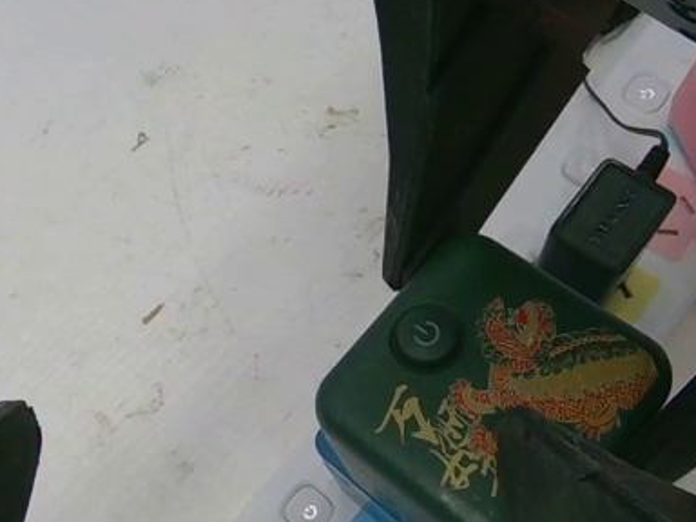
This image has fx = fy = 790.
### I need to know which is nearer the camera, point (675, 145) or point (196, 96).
Point (675, 145)

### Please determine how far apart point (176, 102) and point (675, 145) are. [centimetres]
22.5 cm

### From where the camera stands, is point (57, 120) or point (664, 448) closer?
Point (664, 448)

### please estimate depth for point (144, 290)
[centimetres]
34.5 cm

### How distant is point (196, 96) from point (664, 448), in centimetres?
30.2 cm

